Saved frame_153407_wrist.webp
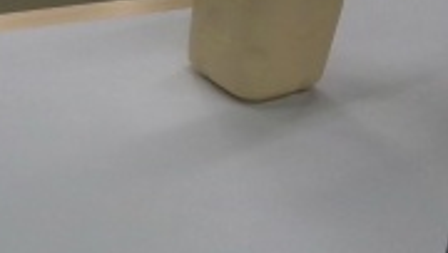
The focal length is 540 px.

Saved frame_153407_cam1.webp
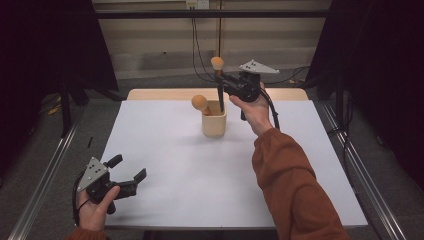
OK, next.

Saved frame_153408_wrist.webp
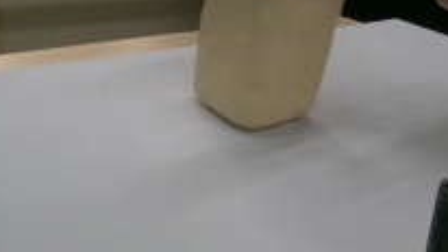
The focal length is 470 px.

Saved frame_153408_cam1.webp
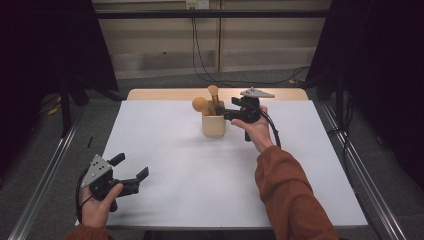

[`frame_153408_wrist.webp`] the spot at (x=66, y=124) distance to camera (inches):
13
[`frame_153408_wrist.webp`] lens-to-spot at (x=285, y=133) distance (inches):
15
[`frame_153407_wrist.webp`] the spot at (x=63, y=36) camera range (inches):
17
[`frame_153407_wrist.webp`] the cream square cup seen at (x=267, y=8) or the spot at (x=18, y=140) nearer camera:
spot at (x=18, y=140)
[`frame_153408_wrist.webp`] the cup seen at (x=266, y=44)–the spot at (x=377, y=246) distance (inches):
6
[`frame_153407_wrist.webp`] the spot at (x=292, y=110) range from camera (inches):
15
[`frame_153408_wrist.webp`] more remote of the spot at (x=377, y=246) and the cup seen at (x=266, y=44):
cup seen at (x=266, y=44)
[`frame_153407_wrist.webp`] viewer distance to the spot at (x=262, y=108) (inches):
15
